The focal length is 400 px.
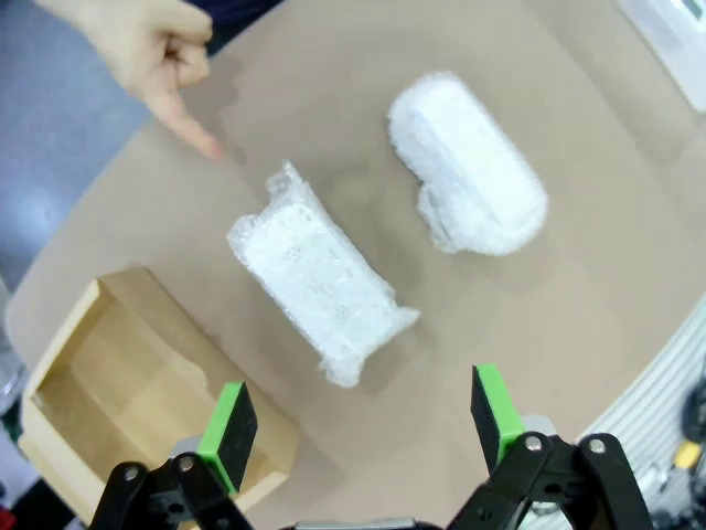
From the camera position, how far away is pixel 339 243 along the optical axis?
0.332 m

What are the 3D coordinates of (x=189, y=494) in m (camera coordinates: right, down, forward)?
(-0.042, 0.055, 0.083)

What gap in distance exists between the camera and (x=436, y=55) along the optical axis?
36.4 centimetres

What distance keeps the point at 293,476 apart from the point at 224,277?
0.236 meters

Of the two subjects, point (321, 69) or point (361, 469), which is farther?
point (361, 469)

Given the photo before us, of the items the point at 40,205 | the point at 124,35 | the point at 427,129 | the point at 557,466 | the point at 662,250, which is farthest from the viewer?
the point at 40,205

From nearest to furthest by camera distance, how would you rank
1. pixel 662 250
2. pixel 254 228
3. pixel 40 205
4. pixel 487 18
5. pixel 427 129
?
pixel 427 129, pixel 254 228, pixel 487 18, pixel 662 250, pixel 40 205

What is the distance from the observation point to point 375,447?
1.339 ft

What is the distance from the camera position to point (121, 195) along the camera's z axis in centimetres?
37.6

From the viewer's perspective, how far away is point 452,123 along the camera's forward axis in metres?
0.292

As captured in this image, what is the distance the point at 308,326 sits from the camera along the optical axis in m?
0.336

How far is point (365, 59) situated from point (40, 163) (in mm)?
1642

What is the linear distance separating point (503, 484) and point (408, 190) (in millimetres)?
325

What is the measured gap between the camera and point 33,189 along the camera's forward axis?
1279mm

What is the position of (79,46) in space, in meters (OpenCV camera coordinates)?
(-1.196, -0.971, 1.234)

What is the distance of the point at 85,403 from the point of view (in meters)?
0.382

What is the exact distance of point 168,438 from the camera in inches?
15.88

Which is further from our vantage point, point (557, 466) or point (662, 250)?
point (662, 250)

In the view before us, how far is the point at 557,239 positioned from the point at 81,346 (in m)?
0.547

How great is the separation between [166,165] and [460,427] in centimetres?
42.0

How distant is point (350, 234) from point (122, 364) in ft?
0.970

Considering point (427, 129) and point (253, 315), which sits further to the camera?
point (253, 315)

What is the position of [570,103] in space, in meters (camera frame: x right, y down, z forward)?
(0.234, -0.184, 0.368)
